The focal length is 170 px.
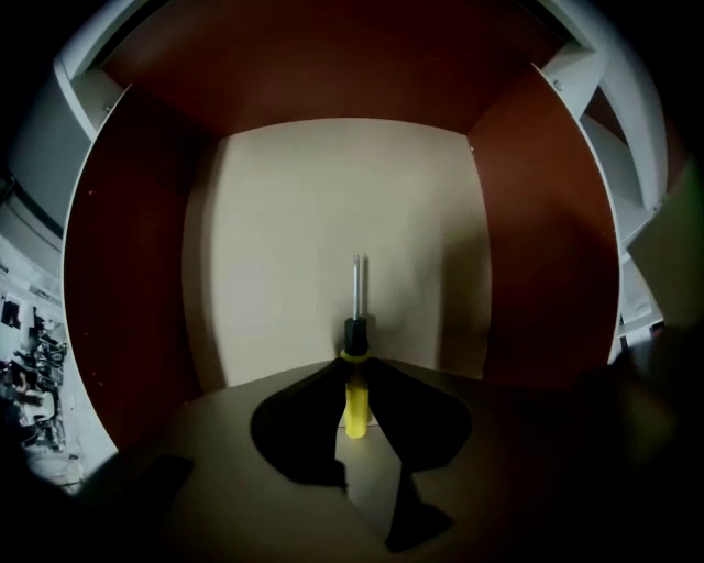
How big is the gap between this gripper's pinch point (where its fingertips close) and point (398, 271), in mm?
64

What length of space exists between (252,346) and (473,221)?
20.4cm

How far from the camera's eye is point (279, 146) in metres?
0.110

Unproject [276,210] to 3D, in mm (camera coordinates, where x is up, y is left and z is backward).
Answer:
(51, 56, -110)

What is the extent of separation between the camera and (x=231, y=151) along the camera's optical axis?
109mm

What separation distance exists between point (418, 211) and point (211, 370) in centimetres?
22.0

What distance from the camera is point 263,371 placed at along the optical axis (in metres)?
0.113

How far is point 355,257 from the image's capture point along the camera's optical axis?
0.368 ft

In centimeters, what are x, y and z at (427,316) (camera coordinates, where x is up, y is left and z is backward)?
(-2.7, -5.5, -11.6)

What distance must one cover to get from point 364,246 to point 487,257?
0.347ft

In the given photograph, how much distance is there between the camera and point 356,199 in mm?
112

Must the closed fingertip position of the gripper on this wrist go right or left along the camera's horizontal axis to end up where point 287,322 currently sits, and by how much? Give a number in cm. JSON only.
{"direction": "left", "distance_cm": 5.5}

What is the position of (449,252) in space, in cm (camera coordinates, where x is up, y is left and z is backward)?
(2.1, -7.3, -11.5)

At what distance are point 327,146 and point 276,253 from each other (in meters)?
0.094

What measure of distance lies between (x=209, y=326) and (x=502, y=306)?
241 millimetres

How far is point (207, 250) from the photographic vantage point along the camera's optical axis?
0.108 metres

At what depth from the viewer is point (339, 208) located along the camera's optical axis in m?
0.112

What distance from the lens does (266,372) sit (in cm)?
11.3

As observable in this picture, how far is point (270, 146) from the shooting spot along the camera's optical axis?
110 millimetres

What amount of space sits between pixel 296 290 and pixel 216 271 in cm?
7.0

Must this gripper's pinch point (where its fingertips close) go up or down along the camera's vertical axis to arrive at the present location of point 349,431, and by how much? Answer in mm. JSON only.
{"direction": "down", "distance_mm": 74}

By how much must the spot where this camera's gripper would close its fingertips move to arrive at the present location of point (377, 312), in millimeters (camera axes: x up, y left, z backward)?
(30, -9, -4)
